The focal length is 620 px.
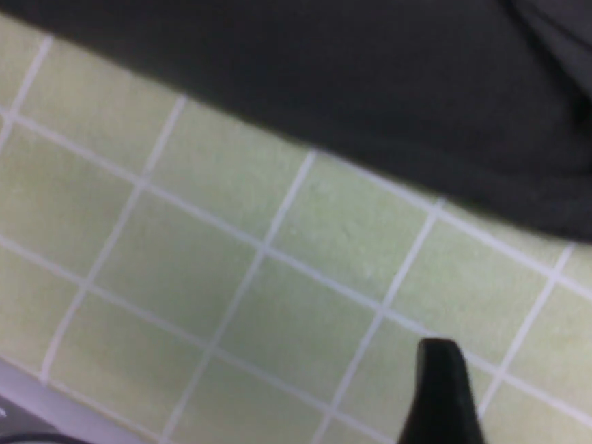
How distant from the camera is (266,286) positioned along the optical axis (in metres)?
0.233

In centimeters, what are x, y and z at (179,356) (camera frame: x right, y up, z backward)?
(-4.3, -5.0, -23.8)

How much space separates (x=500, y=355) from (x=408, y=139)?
0.291ft

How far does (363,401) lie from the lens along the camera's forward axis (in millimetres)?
234

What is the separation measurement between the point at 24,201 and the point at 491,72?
0.176m

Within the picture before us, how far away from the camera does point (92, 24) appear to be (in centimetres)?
22.7

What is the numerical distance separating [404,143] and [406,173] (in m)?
0.011

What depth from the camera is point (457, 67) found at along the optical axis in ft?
0.716

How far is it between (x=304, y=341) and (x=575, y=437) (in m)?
0.110

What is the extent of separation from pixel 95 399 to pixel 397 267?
0.124 m

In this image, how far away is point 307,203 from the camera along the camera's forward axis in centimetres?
22.9

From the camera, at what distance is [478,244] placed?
0.226 m

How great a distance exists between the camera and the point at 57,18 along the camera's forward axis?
0.228 m

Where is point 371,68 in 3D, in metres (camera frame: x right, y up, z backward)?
(0.027, 0.055, -0.221)

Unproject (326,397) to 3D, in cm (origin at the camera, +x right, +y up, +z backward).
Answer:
(1.2, -6.6, -23.5)

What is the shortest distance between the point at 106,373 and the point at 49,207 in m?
0.065

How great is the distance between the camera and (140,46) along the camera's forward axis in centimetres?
22.7

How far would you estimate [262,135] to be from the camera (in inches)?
8.98
